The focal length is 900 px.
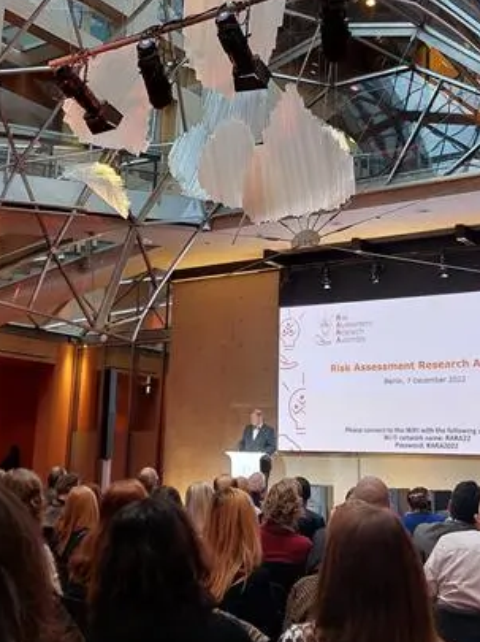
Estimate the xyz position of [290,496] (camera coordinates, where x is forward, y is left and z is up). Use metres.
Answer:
(6.32, -0.34, -1.17)

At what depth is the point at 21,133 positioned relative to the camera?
16933 mm

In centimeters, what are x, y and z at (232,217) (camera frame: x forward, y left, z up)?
(1695, 15, 195)

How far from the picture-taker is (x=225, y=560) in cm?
511

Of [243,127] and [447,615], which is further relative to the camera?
[243,127]

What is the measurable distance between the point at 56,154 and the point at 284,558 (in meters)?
11.9

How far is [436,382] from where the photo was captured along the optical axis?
54.8 feet

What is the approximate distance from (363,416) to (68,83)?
992 cm

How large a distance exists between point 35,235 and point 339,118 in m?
7.29

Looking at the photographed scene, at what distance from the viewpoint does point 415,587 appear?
8.89 feet

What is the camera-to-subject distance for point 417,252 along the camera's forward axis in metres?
18.0

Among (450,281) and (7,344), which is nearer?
(450,281)

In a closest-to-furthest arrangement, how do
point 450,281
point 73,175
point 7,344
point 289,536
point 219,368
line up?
point 289,536 < point 73,175 < point 450,281 < point 219,368 < point 7,344

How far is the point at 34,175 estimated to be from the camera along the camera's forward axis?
626 inches

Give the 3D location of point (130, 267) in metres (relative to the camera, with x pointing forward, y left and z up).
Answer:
(21.70, 2.63, 1.31)

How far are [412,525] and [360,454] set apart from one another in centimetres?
922

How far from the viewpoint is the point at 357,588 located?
8.87 ft

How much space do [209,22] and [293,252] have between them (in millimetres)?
12161

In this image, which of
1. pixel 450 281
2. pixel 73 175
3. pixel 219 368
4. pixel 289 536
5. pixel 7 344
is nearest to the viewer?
pixel 289 536

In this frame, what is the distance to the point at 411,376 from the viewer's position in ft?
55.9

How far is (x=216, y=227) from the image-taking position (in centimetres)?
1733

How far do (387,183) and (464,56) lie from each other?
2.63m

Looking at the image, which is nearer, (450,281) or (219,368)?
(450,281)
